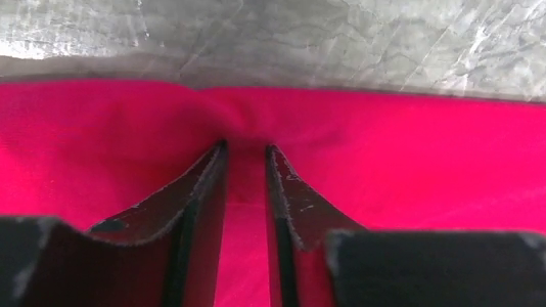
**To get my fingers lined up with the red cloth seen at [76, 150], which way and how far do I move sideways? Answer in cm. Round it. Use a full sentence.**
The sideways correction needed to align the end effector with the red cloth seen at [76, 150] is 6 cm to the left.

